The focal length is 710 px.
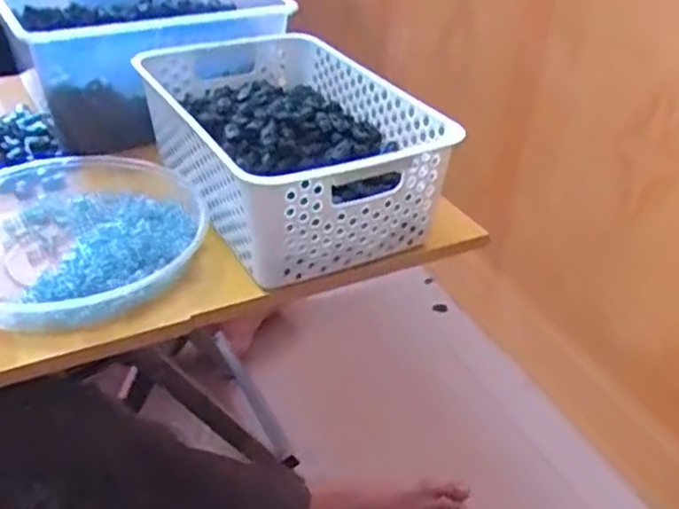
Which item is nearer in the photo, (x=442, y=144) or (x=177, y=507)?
(x=442, y=144)

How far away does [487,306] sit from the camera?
1370 millimetres

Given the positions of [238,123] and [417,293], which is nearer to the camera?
[238,123]

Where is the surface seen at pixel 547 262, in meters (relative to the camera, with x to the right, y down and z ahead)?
(0.372, 0.015, 1.278)

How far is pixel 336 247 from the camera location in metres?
0.580

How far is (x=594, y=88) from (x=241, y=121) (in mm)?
573

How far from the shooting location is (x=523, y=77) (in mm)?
1098

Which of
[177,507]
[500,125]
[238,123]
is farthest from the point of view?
[500,125]

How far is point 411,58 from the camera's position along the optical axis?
4.872ft

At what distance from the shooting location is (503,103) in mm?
1152

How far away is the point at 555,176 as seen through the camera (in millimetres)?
1162

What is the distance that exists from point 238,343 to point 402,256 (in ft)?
2.106

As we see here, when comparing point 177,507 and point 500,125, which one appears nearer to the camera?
point 177,507

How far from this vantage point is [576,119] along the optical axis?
1.052 meters

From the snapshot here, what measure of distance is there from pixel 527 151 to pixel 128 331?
0.800 m

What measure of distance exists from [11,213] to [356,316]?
2.566 ft

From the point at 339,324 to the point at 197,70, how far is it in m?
0.730

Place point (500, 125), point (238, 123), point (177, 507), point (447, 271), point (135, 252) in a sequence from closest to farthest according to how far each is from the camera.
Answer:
point (135, 252), point (238, 123), point (177, 507), point (500, 125), point (447, 271)

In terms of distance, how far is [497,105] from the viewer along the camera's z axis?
1.169 meters

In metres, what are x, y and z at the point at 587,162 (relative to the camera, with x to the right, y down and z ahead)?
(0.382, -0.142, 1.103)

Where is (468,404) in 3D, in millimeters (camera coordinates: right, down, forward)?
(259, 302, 1438)

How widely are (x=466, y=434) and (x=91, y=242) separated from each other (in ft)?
3.405

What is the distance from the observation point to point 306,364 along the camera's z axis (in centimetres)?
135.7
